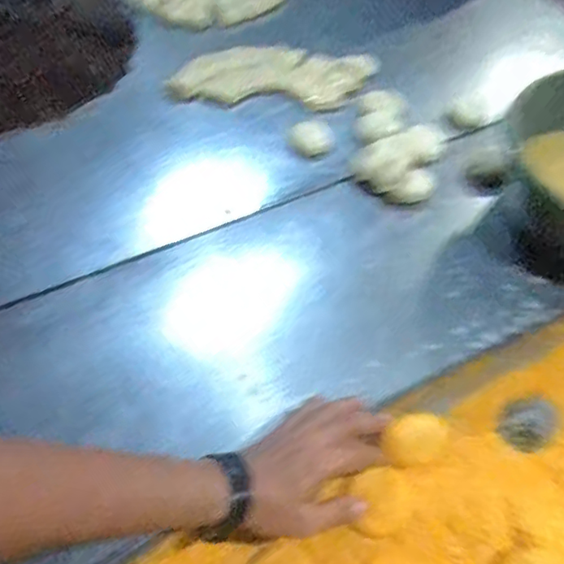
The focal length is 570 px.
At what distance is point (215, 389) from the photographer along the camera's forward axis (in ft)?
2.026

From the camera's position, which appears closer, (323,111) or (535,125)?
(535,125)

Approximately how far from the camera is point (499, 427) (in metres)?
0.564

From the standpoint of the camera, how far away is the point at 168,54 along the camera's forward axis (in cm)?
102.1

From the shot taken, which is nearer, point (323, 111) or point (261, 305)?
point (261, 305)

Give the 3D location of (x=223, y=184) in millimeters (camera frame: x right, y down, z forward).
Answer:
(-84, -140, 808)

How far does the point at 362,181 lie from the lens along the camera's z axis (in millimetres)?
788

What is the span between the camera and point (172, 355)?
2.114 ft

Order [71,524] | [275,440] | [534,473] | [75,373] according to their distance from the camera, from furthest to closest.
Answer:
1. [75,373]
2. [534,473]
3. [275,440]
4. [71,524]

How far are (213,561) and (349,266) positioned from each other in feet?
1.215

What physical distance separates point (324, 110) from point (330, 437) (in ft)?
1.892

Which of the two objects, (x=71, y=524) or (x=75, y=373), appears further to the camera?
(x=75, y=373)

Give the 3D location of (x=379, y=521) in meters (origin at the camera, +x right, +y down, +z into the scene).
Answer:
(0.086, 0.210, 0.497)

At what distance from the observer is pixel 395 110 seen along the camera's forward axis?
890mm

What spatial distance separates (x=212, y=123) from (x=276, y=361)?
0.428 meters

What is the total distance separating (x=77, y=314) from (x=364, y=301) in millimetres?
344

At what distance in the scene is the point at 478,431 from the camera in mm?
557

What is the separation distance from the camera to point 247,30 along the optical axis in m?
1.120

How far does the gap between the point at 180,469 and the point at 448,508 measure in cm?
24.6

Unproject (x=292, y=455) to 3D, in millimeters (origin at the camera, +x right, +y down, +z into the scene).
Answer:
(8, 138, 450)

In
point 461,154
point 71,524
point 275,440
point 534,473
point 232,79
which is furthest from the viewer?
point 232,79

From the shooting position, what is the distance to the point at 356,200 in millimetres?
784

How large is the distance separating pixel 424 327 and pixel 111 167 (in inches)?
19.65
